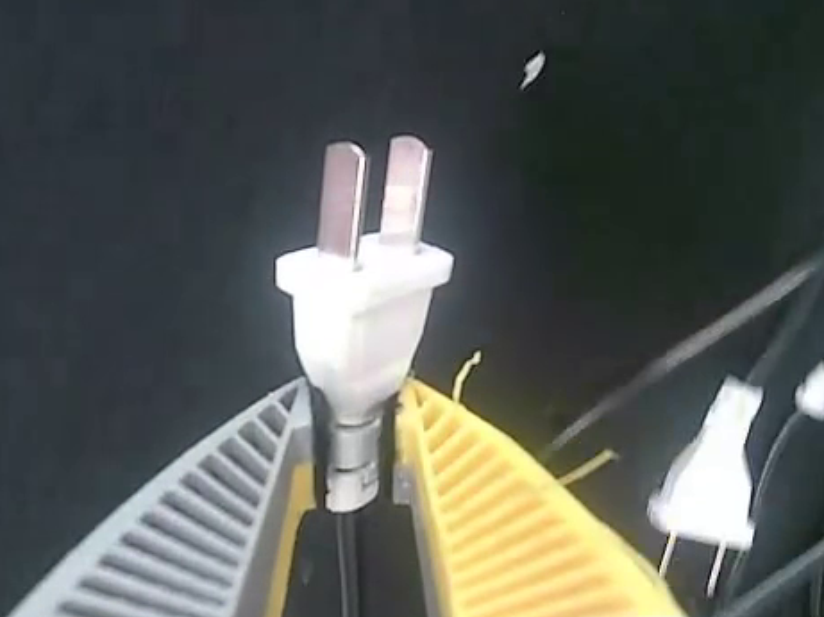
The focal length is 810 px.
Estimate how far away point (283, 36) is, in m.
0.173
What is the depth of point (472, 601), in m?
0.087
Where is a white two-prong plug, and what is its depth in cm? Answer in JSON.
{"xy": [360, 290], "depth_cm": 11.7}
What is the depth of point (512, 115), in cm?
17.6
